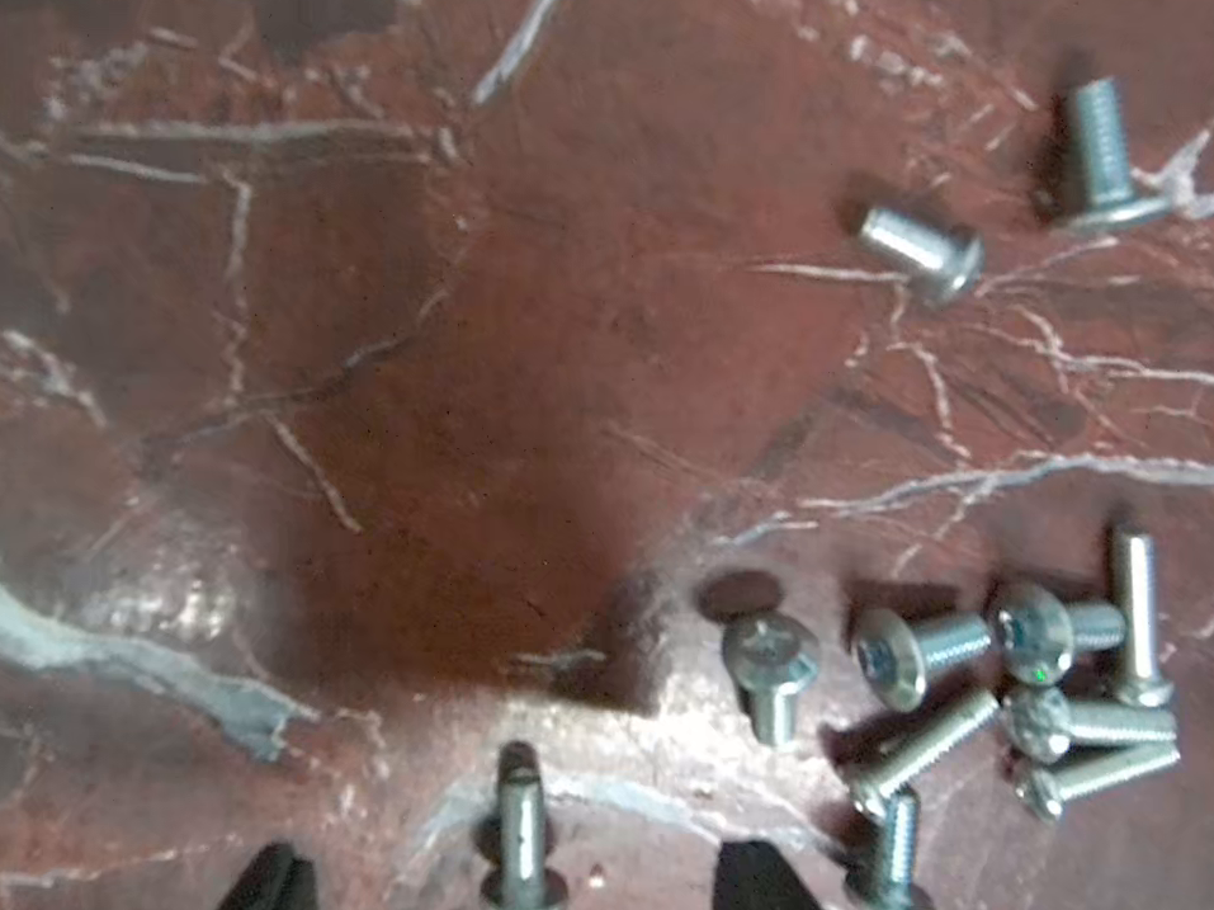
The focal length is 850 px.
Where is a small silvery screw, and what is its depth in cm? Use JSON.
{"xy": [1111, 203], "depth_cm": 9.5}
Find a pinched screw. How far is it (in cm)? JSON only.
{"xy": [1043, 627], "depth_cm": 10.8}
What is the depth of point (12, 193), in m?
0.090
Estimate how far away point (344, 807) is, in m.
0.111
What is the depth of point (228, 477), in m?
0.099
